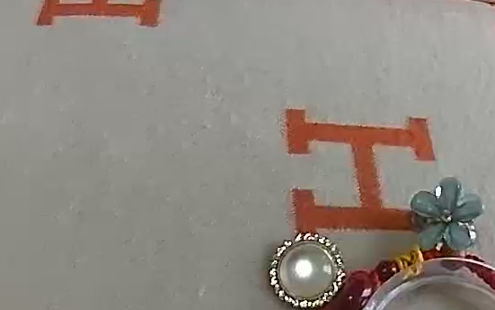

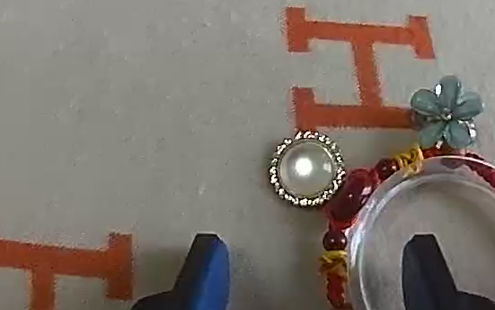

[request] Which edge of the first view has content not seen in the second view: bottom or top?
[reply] top
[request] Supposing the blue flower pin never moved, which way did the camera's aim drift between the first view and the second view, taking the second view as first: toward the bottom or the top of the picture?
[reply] the top
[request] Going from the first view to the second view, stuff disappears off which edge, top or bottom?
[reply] top
